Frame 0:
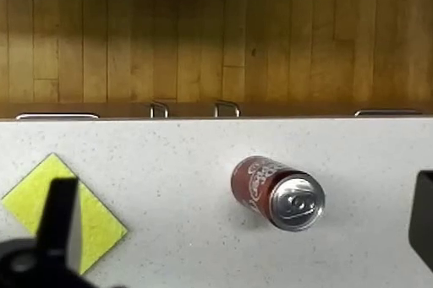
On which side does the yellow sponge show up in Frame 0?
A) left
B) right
A)
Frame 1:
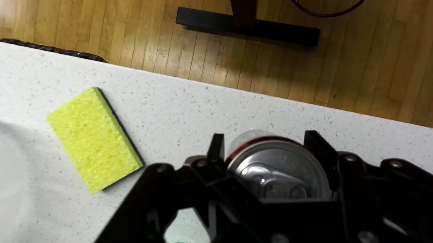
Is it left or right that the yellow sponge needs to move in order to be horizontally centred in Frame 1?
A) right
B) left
A)
